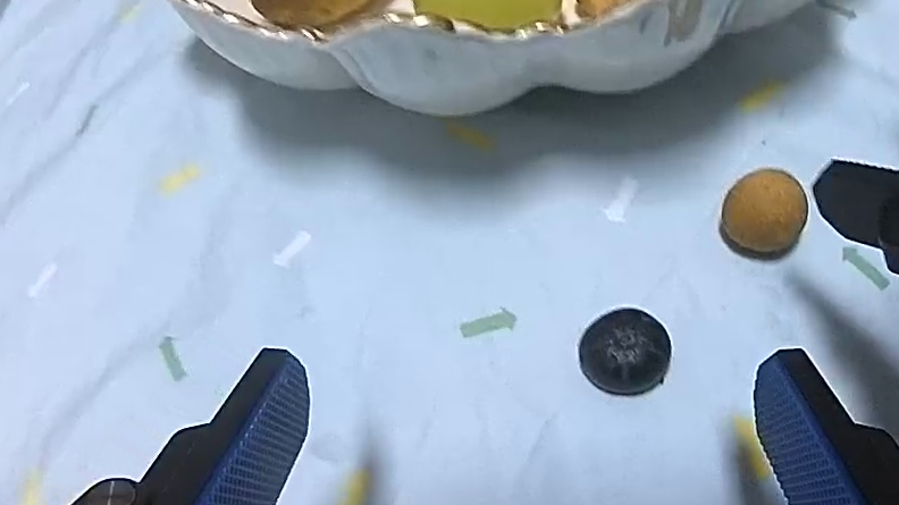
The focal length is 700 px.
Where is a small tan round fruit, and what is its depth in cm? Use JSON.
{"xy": [763, 211], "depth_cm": 16.9}
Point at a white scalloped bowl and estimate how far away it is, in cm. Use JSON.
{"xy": [383, 73], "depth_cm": 16.1}
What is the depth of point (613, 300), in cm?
17.4
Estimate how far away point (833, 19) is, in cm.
22.8
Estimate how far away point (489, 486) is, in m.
0.15
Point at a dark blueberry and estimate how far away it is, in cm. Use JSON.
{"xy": [627, 351], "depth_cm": 15.6}
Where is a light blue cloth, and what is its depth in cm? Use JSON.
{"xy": [314, 311], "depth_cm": 17.8}
